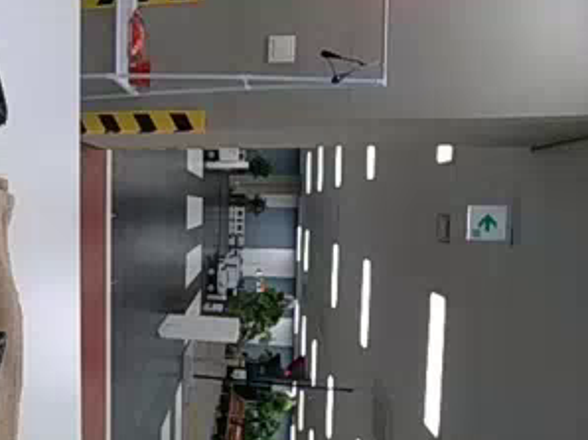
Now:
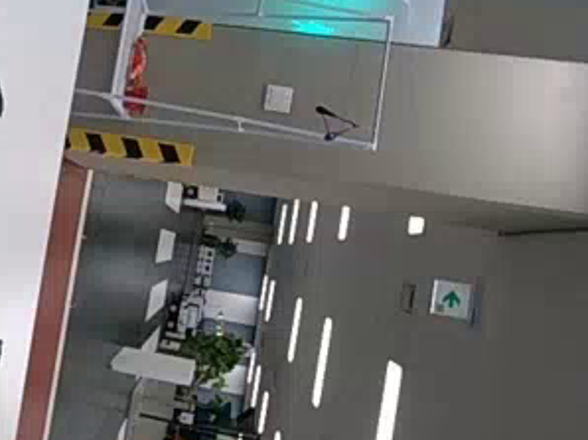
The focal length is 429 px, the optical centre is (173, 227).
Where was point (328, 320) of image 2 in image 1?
[366, 262]
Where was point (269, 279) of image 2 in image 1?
[302, 229]
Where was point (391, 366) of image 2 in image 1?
[434, 297]
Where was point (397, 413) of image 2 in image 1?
[445, 342]
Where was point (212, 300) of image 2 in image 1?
[248, 259]
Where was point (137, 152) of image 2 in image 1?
[150, 126]
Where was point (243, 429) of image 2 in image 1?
[296, 377]
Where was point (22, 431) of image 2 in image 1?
[86, 402]
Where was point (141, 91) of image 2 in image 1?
[144, 66]
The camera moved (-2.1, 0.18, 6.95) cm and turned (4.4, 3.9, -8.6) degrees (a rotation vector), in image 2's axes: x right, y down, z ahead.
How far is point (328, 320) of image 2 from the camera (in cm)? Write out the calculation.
Match in image 1: (366, 262)
Lens distortion: small
Without the rotation = (366, 262) rotated by (-4.4, -3.9, 8.6) degrees = (324, 320)
Disparity in x = 324 - 328 = -4 px, too small to triangulate
Estimated depth ≈ 611.4 cm
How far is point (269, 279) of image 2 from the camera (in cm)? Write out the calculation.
Match in image 1: (302, 229)
Lens distortion: small
Without the rotation = (302, 229) rotated by (-4.4, -3.9, 8.6) degrees = (267, 278)
Disparity in x = 267 - 269 = -2 px, too small to triangulate
Estimated depth ≈ 1251.0 cm
